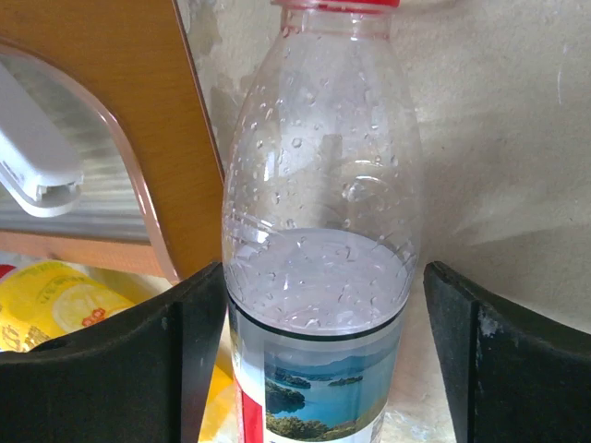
Camera distance of the point at x=298, y=214?
a: 52 millimeters
b: 215 millimeters
c: 106 millimeters
d: 26 millimeters
c: 106 millimeters
Camera distance of the point at x=179, y=271?
a: 180 millimeters
b: 33 millimeters
c: 102 millimeters
d: 58 millimeters
a: 180 millimeters
Camera distance of the point at x=487, y=260?
a: 88 millimeters
b: 58 millimeters
c: 38 millimeters
d: 133 millimeters
d: 133 millimeters
